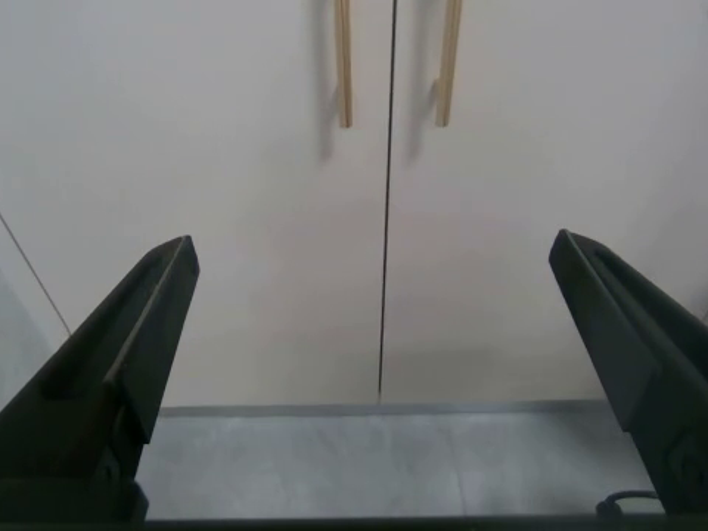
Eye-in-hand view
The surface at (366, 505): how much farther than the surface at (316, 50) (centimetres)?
Approximately 27.1 cm

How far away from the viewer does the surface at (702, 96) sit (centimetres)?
Approximately 46.4 cm

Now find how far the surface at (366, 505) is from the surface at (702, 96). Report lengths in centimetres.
Approximately 64.1 cm

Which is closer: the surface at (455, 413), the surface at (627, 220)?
The surface at (627, 220)

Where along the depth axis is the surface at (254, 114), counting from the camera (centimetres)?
Approximately 45.5 cm

